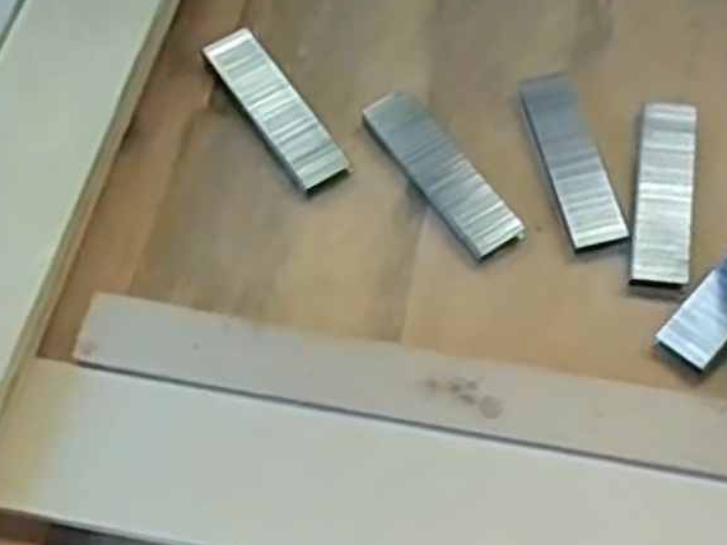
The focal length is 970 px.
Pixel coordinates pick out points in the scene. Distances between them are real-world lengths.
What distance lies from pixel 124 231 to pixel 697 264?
0.28m

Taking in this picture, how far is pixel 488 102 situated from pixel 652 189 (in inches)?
3.91

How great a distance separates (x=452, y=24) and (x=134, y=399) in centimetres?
26.7

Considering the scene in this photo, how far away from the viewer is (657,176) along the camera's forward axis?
1.572 feet

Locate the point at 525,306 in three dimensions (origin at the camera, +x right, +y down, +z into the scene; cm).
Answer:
(7.8, 1.6, 45.9)

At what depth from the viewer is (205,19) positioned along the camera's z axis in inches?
22.38

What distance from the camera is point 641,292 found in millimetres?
457

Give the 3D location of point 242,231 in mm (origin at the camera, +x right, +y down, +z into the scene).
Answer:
(-59, -19, 501)

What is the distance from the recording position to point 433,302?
1.530 feet

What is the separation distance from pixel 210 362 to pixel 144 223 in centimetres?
9.3

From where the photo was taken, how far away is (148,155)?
0.52 metres

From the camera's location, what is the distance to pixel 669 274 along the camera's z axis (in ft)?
1.49

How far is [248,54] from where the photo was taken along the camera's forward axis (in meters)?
0.54

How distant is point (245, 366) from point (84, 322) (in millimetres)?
77

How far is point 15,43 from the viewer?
1.767 ft

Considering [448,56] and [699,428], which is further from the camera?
[448,56]

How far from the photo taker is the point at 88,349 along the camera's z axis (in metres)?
0.46

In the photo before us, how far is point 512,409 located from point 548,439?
0.067ft

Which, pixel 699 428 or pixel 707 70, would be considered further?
pixel 707 70

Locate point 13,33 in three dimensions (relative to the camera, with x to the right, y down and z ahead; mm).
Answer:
(-176, -119, 542)
